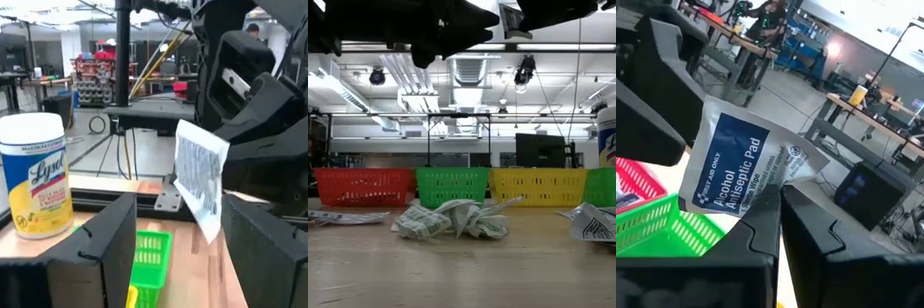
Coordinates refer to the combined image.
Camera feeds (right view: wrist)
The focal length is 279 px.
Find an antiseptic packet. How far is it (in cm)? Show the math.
Position in the image: (726, 174)
Opposite edges: (692, 151), (796, 181)
Apparent size = sqrt((796 - 692)^2 + (181 - 151)^2) = 108 px
Physical size ≈ 4.0 cm
Depth = focal length * physical size / apparent size = 279 * 4.0 / 108 = 10.3 cm
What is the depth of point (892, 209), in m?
2.49
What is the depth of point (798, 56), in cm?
505.5
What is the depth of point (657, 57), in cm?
14.4
